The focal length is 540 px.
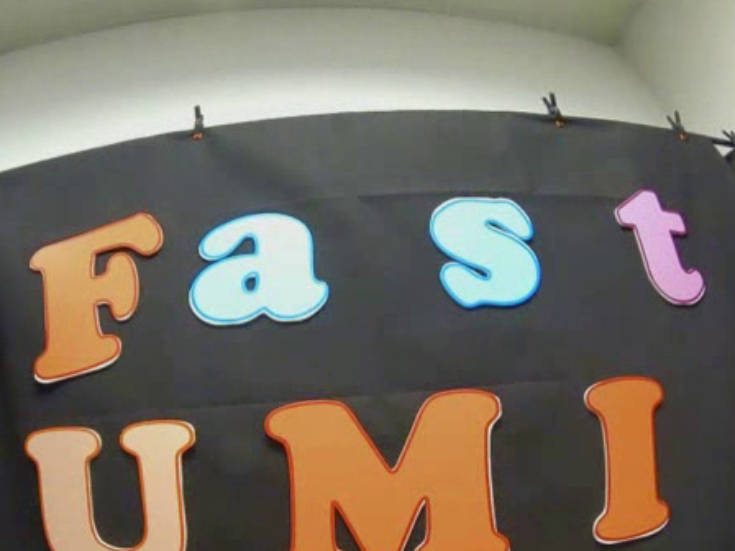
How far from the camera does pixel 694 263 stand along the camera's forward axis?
0.858m

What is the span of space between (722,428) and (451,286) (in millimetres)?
534

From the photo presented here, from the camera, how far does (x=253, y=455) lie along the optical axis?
2.400 feet

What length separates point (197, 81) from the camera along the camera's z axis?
1.389 metres

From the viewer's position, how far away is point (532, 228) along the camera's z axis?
2.927 feet

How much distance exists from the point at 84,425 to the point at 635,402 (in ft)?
3.018

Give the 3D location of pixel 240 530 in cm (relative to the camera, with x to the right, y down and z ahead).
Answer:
(-18.3, 42.7, 67.5)

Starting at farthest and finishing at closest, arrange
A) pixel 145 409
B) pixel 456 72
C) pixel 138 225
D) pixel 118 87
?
1. pixel 456 72
2. pixel 118 87
3. pixel 138 225
4. pixel 145 409

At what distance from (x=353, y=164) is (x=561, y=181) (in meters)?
0.392

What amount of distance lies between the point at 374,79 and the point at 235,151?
643mm

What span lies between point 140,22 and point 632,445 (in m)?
2.014

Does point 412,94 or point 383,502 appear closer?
point 383,502

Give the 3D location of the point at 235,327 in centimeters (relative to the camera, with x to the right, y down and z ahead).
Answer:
(-21.6, 9.4, 83.9)

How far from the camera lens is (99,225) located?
0.968 m

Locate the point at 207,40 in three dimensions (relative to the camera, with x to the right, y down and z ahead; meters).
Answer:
(-0.452, -0.889, 1.487)

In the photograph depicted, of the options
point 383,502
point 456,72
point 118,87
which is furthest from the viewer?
point 456,72

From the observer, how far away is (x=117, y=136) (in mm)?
1264

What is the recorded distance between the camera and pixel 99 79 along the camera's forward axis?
1378 millimetres

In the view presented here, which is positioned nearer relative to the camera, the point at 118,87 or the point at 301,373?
the point at 301,373

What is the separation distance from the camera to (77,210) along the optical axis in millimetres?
994

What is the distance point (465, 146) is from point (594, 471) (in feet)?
2.267

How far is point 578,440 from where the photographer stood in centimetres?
70.6
